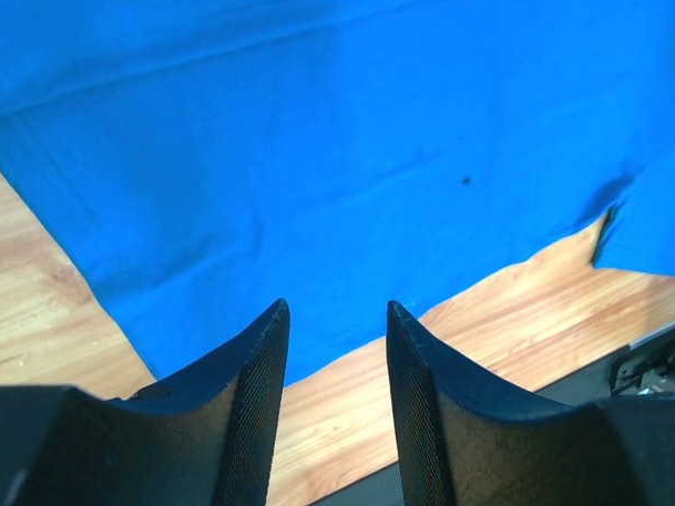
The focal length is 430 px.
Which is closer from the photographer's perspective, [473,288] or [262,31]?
[262,31]

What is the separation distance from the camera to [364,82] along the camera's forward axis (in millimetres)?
248

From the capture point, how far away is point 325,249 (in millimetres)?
287

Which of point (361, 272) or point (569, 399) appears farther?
point (569, 399)

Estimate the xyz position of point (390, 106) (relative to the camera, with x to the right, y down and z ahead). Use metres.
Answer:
(0.032, -0.088, 0.260)

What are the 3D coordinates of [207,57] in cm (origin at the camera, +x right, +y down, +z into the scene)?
(-6.5, -9.8, 21.5)

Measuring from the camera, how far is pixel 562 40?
283 mm

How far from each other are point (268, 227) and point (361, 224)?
0.062 metres

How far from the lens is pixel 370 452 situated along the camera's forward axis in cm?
39.6

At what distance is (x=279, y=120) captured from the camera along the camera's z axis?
24.1 centimetres

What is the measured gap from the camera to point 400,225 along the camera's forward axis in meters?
0.300

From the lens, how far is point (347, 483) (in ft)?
1.322

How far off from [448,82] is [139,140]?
183mm

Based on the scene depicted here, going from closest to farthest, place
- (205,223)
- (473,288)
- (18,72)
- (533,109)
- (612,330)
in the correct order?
1. (18,72)
2. (205,223)
3. (533,109)
4. (473,288)
5. (612,330)

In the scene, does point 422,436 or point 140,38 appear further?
point 140,38

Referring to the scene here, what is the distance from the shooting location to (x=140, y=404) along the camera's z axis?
66mm

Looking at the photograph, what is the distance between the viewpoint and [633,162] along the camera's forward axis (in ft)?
1.161

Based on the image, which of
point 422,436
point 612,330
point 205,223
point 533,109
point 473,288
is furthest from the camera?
point 612,330

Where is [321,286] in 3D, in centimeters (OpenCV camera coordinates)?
(-1.1, 2.3, 29.8)

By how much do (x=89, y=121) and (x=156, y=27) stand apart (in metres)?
0.056

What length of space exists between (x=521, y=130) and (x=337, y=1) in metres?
0.157

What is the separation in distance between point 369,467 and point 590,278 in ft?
0.902

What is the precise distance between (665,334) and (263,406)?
1.855 ft
